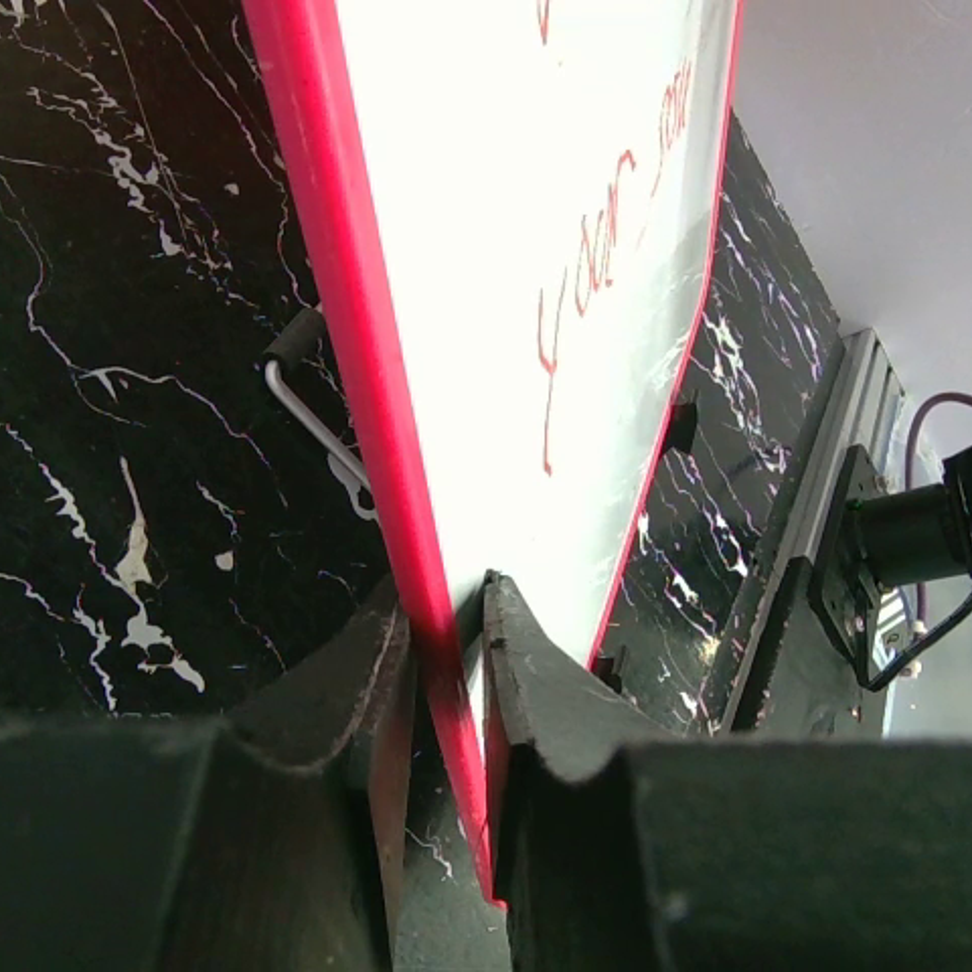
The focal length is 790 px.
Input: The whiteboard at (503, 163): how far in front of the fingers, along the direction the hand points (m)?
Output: 0.028
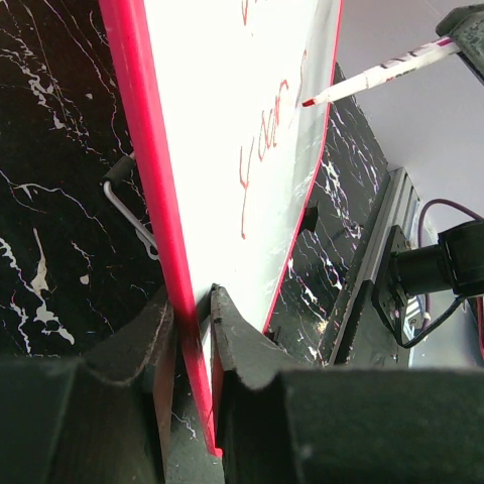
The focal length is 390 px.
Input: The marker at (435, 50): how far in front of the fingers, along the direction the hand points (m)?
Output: 0.125
